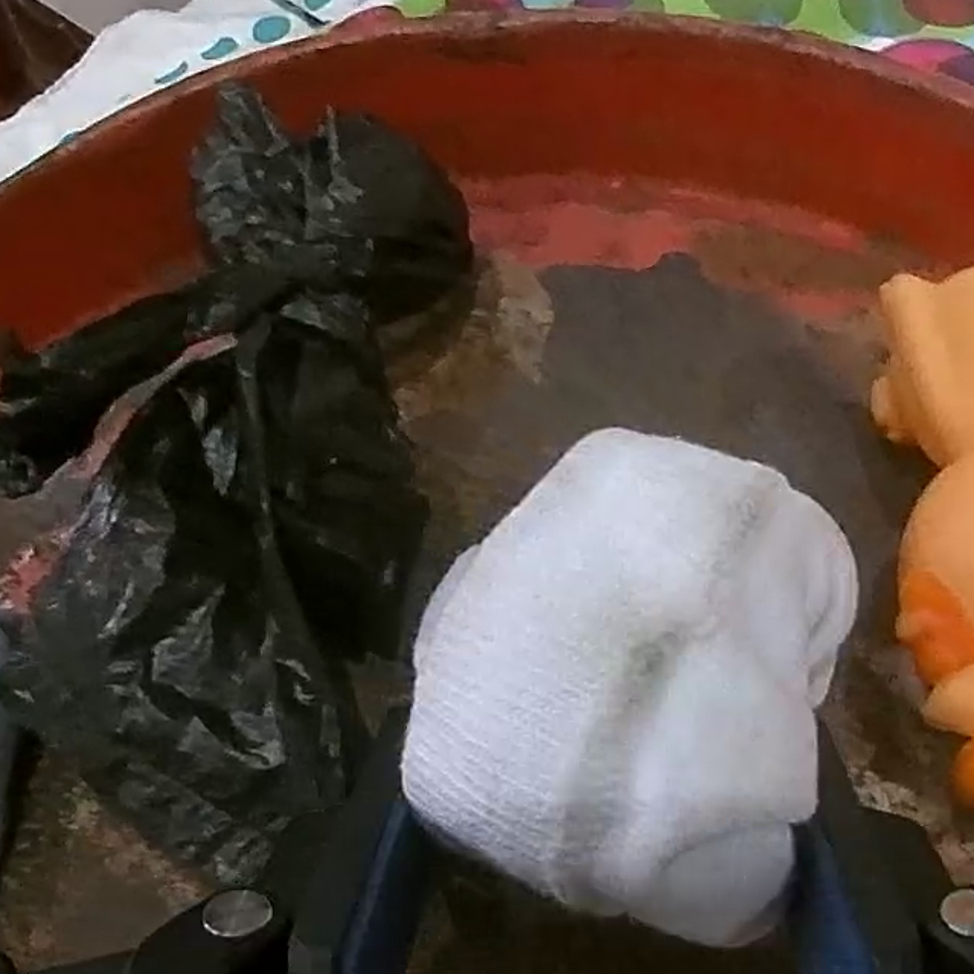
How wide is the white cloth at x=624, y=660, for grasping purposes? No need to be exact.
Probably around 4 centimeters.
